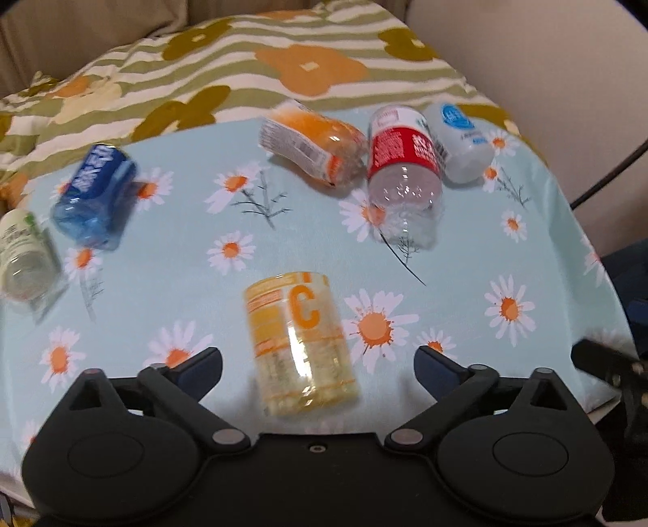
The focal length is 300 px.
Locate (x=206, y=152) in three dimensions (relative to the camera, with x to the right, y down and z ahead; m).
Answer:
(-0.117, -0.136, 0.284)

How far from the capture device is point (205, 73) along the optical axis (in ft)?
1.931

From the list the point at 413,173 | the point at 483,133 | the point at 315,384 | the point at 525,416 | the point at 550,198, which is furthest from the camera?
the point at 483,133

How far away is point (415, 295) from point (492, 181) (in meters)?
0.186

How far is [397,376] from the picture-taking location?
0.210 meters

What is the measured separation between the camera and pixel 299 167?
255 mm

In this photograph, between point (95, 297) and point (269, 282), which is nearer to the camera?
point (269, 282)

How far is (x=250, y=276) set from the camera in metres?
0.233

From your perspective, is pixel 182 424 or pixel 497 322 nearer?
pixel 182 424

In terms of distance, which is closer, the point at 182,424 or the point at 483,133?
the point at 182,424

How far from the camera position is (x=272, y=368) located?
0.529ft

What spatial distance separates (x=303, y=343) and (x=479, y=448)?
0.118m

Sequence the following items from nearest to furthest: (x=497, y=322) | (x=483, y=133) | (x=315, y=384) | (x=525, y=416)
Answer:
(x=525, y=416)
(x=315, y=384)
(x=497, y=322)
(x=483, y=133)

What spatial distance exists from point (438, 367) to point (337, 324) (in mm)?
75

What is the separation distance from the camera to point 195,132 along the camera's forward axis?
298mm

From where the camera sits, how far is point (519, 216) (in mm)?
278

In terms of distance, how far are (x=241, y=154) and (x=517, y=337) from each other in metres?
0.320

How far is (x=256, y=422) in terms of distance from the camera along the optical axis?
0.631ft

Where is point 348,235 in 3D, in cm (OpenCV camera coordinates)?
(2.6, -3.8, 25.2)

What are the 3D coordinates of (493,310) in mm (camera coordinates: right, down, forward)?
(156, 26, 234)

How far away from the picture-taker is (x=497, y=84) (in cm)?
67.8

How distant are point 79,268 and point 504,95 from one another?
107.9 centimetres

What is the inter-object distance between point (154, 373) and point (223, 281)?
14.9cm
